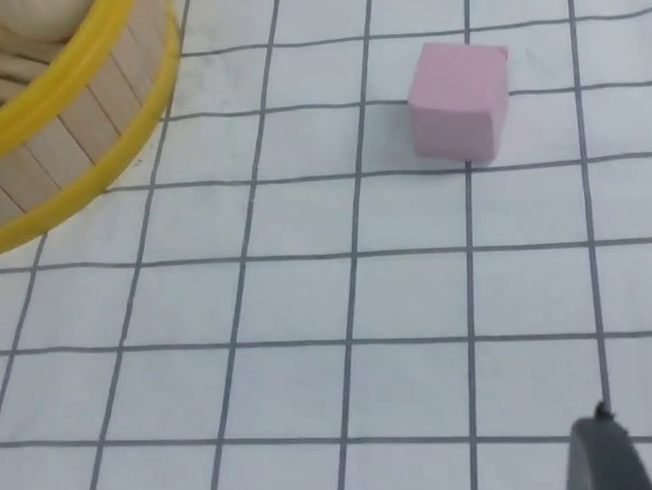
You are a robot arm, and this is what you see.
Prompt: Quick one: depth of the basket @ (28, 155) in cm? Number only.
Response: 37.7

Prompt: In terms of distance from the camera, by what margin does the point at (396, 61) exceed the point at (449, 302) in cm? Number only.
Response: 7.1

Prompt: Checking: how far is the point at (301, 129) from the basket @ (28, 155) in cm? Number only.
Response: 11.9

Prompt: Let me know the depth of the point at (527, 196). (in cm) Number only.
Response: 36.0

Prompt: Give me the depth of the point at (416, 4). (in cm) Number only.
Response: 43.0

Prompt: How much distance lies between the point at (449, 302) and the point at (396, 61), point to point in cm? Number only.
Response: 13.1

Prompt: distance the point at (416, 4) and the point at (146, 395)
(in cm) Number only.
Response: 22.4

